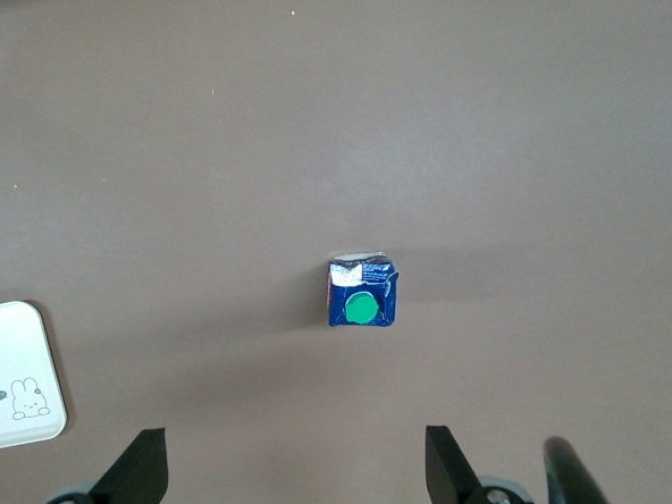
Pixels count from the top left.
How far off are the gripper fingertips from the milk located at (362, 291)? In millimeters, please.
approx. 293 mm
